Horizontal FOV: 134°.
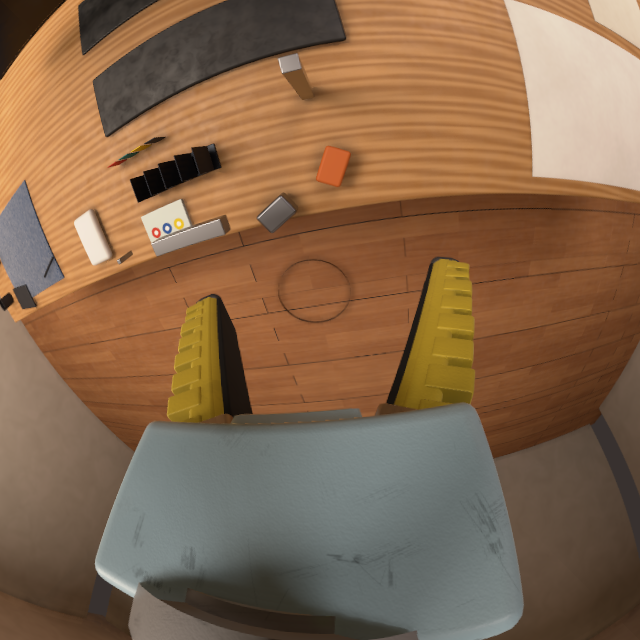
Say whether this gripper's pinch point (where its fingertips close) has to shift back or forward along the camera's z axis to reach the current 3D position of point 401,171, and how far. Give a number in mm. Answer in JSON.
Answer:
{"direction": "forward", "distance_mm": 440}

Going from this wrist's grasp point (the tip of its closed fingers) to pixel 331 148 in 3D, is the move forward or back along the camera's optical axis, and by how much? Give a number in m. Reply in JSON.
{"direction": "forward", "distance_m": 0.380}

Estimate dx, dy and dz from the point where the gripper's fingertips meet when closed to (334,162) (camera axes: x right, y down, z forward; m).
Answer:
(0.030, -0.337, 0.398)

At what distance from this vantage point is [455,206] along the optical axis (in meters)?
1.285

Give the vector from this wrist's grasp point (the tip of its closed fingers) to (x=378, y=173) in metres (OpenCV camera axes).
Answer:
(0.139, -0.343, 0.449)

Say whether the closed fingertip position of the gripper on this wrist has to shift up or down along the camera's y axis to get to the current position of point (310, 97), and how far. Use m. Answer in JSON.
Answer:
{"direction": "up", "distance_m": 0.492}

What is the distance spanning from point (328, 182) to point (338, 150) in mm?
79

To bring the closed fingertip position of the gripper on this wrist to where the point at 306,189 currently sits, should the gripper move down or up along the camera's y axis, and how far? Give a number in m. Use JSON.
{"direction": "up", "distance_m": 0.310}

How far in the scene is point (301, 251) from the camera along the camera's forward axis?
1511 mm

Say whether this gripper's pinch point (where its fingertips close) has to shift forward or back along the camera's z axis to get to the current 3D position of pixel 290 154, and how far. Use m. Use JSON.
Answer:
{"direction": "forward", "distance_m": 0.432}

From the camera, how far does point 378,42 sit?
0.386 metres

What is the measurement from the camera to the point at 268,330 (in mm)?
1860

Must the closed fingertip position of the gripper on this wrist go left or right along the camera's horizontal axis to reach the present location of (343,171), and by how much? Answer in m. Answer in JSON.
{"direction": "right", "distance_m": 0.050}

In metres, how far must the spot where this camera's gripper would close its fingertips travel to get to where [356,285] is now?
1.509

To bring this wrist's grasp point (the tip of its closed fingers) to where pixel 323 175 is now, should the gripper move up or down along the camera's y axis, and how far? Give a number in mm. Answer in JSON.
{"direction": "up", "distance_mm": 313}

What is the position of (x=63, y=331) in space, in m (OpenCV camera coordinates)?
(-2.790, 0.125, 2.056)

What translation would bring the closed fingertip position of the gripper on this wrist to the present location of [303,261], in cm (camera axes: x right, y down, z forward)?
(-9.6, -32.0, 138.7)

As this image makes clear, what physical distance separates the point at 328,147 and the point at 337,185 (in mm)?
92

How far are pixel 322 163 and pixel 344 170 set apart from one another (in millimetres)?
52

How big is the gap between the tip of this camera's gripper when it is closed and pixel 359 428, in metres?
0.097
